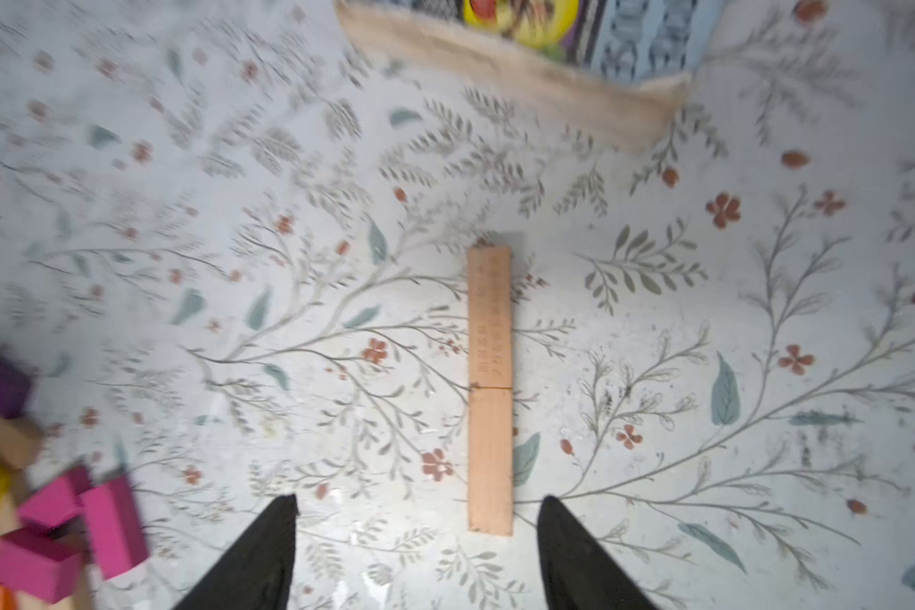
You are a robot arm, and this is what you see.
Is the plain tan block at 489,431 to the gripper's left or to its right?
right
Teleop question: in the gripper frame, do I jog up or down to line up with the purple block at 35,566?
down
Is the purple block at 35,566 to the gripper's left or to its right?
left
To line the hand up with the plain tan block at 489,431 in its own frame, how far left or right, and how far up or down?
right 0.039 m and down 0.057 m
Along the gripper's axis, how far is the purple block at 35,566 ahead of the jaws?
0.088 m
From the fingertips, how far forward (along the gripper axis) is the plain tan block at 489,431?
0.090 m
